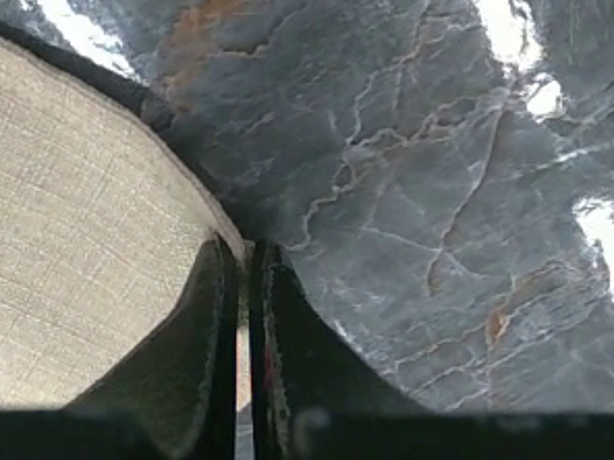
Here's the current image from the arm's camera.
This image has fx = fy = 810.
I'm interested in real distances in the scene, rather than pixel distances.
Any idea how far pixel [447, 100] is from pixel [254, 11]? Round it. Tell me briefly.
approx 4 centimeters
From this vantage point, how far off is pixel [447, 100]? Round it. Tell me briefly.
The depth is 14 centimeters.
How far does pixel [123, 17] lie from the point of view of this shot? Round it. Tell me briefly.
Maybe 13 centimeters.
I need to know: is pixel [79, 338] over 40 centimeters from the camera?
no
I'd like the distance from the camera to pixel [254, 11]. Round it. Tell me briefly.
Estimated at 13 centimeters.
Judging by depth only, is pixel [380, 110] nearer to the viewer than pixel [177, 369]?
no
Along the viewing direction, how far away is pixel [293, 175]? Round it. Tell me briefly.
Its depth is about 15 centimeters.
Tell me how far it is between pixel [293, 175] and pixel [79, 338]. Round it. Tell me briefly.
About 6 centimeters, straight-line.
